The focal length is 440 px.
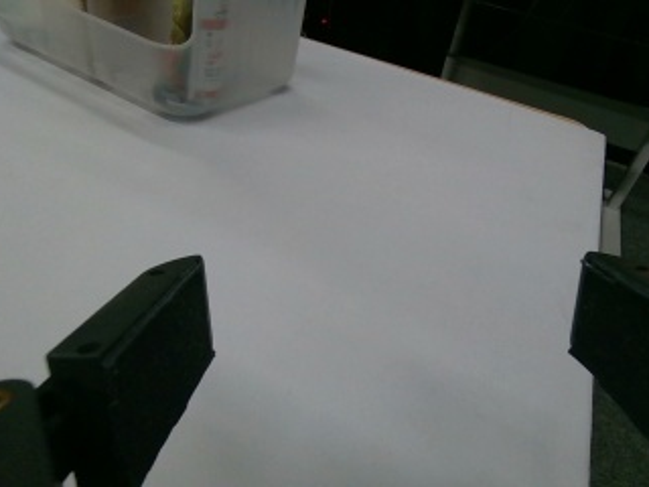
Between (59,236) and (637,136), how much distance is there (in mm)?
1861

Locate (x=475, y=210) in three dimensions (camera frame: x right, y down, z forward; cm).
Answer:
(9.4, -2.1, 26.9)

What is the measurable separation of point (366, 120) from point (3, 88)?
0.257 m

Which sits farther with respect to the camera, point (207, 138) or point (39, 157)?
point (207, 138)

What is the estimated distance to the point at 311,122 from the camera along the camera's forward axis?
33.7 cm

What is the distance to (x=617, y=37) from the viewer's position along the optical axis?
1471 mm

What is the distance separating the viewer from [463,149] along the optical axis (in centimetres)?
33.7

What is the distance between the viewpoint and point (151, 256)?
0.673ft

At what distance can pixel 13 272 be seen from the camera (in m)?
0.188

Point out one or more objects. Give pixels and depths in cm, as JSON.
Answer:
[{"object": "bin", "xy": [159, 55], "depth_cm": 27.4}]

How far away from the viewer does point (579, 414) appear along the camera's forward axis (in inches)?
6.38

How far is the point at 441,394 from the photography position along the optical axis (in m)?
0.163

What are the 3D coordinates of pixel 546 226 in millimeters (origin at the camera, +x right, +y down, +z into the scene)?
(138, -11, 265)

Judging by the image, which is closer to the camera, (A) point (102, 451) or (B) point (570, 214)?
(A) point (102, 451)

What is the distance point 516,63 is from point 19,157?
1.963m

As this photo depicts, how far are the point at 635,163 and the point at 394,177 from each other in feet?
5.393

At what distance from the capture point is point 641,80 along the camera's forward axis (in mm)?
1603

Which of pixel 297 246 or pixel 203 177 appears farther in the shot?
pixel 203 177
